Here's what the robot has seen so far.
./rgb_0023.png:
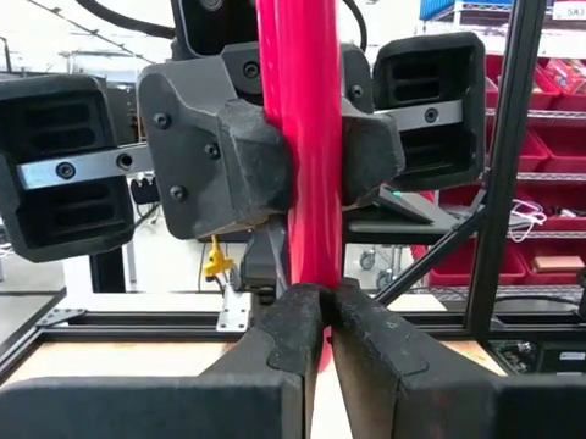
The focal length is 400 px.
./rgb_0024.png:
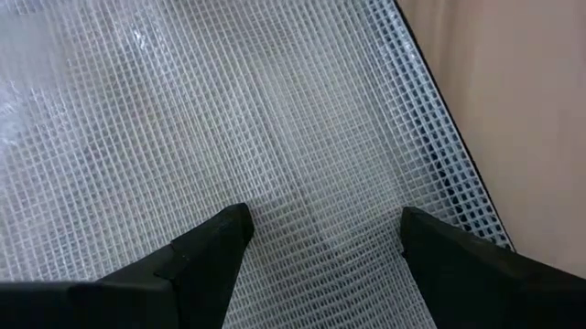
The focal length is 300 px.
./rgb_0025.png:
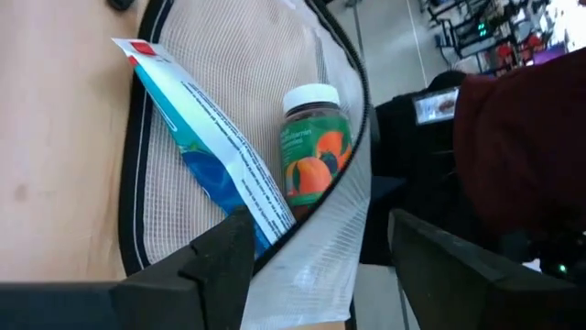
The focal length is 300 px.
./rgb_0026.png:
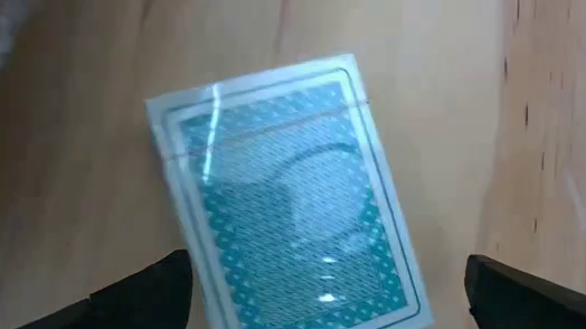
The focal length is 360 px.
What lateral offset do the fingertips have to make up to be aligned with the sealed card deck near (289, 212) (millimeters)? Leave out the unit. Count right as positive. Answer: -12
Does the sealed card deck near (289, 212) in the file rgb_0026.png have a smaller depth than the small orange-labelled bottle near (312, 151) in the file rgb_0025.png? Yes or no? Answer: Yes
